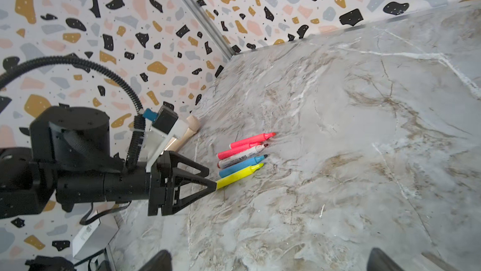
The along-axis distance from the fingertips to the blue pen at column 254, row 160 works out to 289 mm.
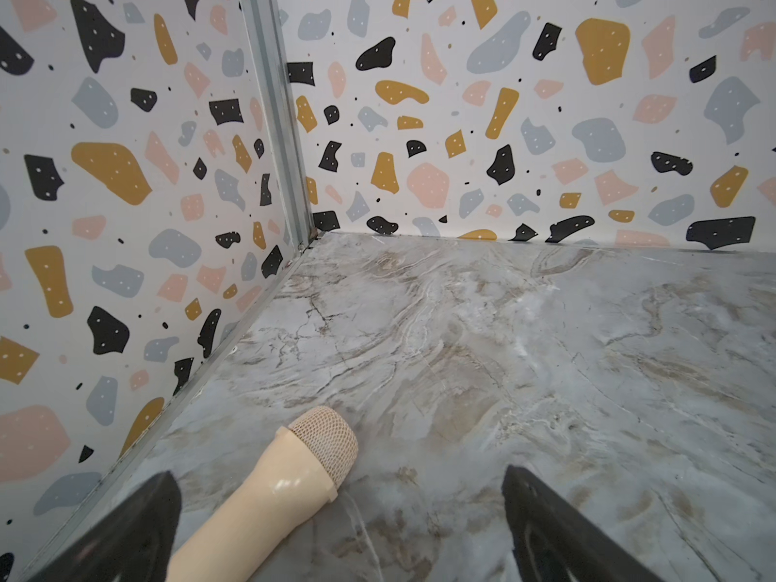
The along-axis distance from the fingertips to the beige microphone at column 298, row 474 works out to 54 mm.
